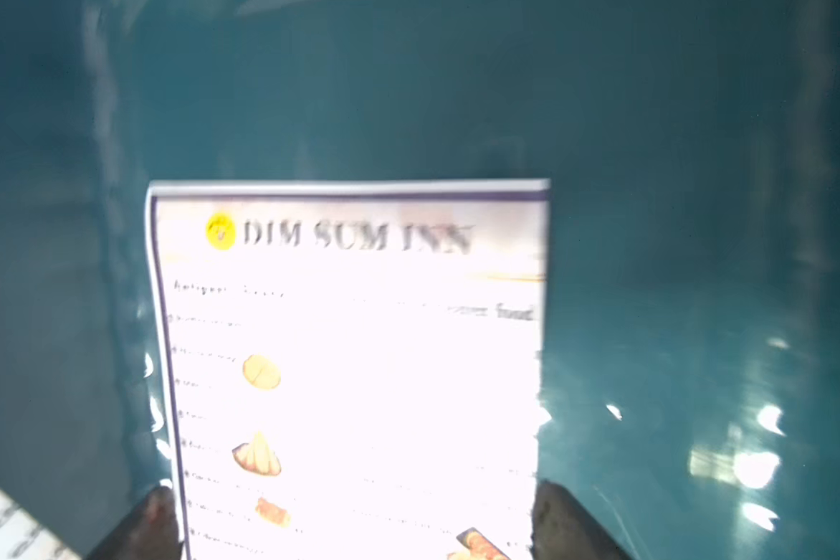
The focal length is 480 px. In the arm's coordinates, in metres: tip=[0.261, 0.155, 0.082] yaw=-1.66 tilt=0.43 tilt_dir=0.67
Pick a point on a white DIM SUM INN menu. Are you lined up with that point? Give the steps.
White DIM SUM INN menu: pixel (352, 303)
Where the gripper would land: (413, 384)
Gap right in the picture: about -0.020 m
Gap up in the picture: about 0.023 m
Picture right, in the arm's axes = (cos(yaw), sin(yaw)) = (cos(-1.66), sin(-1.66)) = (-0.089, -0.996)
Picture up, in the arm's axes = (-sin(yaw), cos(yaw)) = (0.996, -0.089)
Move = gap right * picture right + gap up * picture up = -0.020 * (-0.089, -0.996) + 0.023 * (0.996, -0.089) = (0.025, 0.018) m
Goal = tip + move = (0.261, 0.155) + (0.025, 0.018) = (0.286, 0.173) m
Length of the move = sqrt(0.025^2 + 0.018^2) = 0.031 m
Lined up (within 0.02 m)? 0.031 >= 0.02, so no
